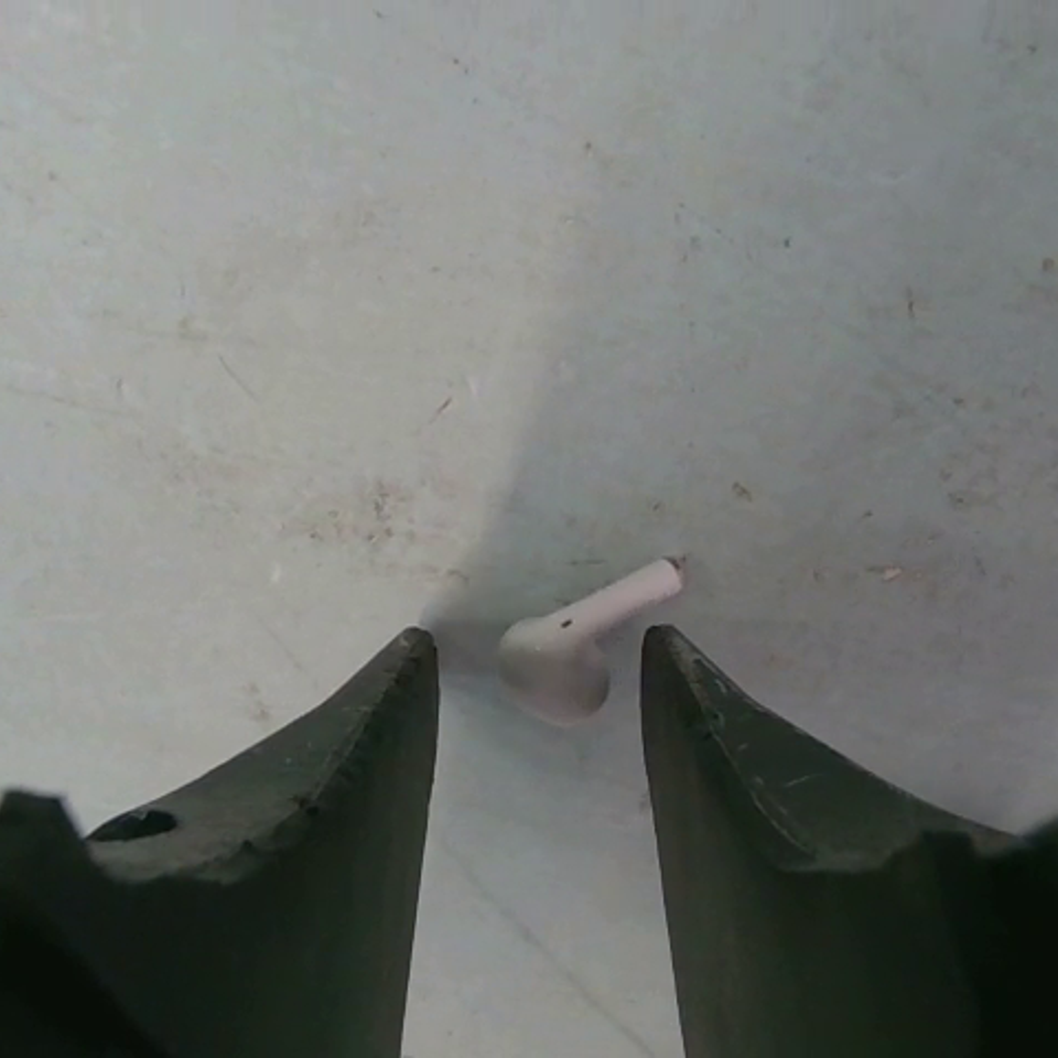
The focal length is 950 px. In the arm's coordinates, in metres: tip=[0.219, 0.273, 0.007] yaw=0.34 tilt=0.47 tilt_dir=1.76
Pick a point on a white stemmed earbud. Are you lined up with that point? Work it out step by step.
White stemmed earbud: pixel (554, 671)
Going straight down, the gripper lands at: (533, 634)
Error right in the image: about 0.003 m
Error up in the image: about -0.006 m
Image right, in the arm's axes = (cos(yaw), sin(yaw)) = (cos(0.34), sin(0.34)) = (0.943, 0.333)
Image up, in the arm's axes = (-sin(yaw), cos(yaw)) = (-0.333, 0.943)
Move = error right * image right + error up * image up = 0.003 * (0.943, 0.333) + (-0.006) * (-0.333, 0.943) = (0.005, -0.005) m
Target = tip + move = (0.219, 0.273) + (0.005, -0.005) = (0.224, 0.268) m
Length of the move = sqrt(0.005^2 + (-0.005)^2) = 0.007 m
Lined up (within 0.02 m)? 0.007 < 0.02, so yes
